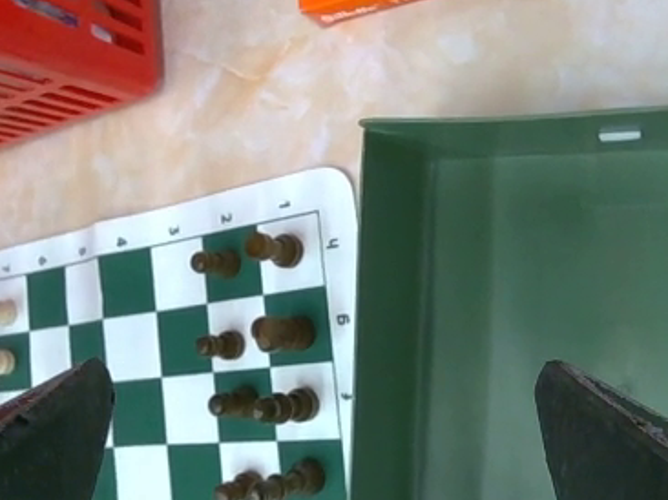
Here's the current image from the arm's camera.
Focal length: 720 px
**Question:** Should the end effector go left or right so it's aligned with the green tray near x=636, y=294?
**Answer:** Right

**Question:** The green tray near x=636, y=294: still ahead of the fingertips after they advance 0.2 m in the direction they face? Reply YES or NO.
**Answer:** NO

